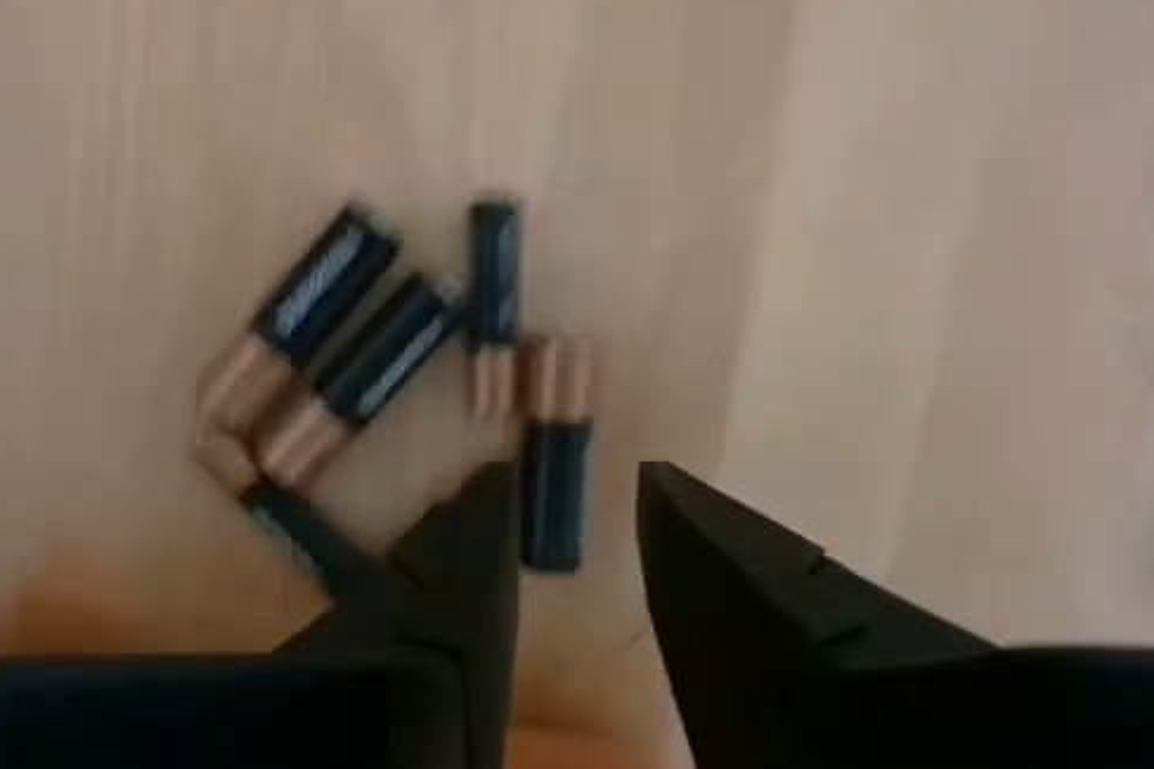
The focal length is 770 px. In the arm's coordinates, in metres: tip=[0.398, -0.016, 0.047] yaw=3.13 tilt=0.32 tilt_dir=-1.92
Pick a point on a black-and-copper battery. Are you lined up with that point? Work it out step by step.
Black-and-copper battery: at (559, 360)
Spot straight below the gripper: (531, 441)
Gap right in the image ~ 0.006 m
Gap up in the image ~ 0.015 m
Image right, in the arm's axes = (cos(yaw), sin(yaw)) = (cos(3.13), sin(3.13)) = (-1.000, 0.012)
Image up, in the arm's axes = (-sin(yaw), cos(yaw)) = (-0.012, -1.000)
Move = gap right * image right + gap up * image up = 0.006 * (-1.000, 0.012) + 0.015 * (-0.012, -1.000) = (-0.006, -0.015) m
New position = tip + move = (0.398, -0.016) + (-0.006, -0.015) = (0.392, -0.031) m
Distance to move = sqrt((-0.006)**2 + (-0.015)**2) = 0.016 m
Lined up (within 0.02 m)? 0.016 < 0.02, so yes
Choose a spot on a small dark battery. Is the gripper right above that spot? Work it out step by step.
Small dark battery: at (348, 259)
Spot straight below the gripper: (531, 441)
Gap right in the image ~ -0.035 m
Gap up in the image ~ 0.035 m
Image right, in the arm's axes = (cos(yaw), sin(yaw)) = (cos(3.13), sin(3.13)) = (-1.000, 0.012)
Image up, in the arm's axes = (-sin(yaw), cos(yaw)) = (-0.012, -1.000)
Move = gap right * image right + gap up * image up = -0.035 * (-1.000, 0.012) + 0.035 * (-0.012, -1.000) = (0.035, -0.035) m
New position = tip + move = (0.398, -0.016) + (0.035, -0.035) = (0.433, -0.051) m
Distance to move = sqrt(0.035**2 + (-0.035)**2) = 0.049 m
Lined up (within 0.02 m)? 0.049 >= 0.02, so no
